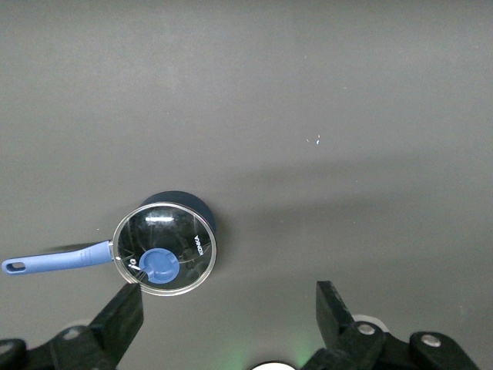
(1) Give the along-axis distance from the fingertip plane to the light blue handle near (95, 254). I need it in millimeters. Just the number.
Solution: 335
(2) In image terms, is the light blue handle near (95, 254) left of the end effector?
Solution: yep
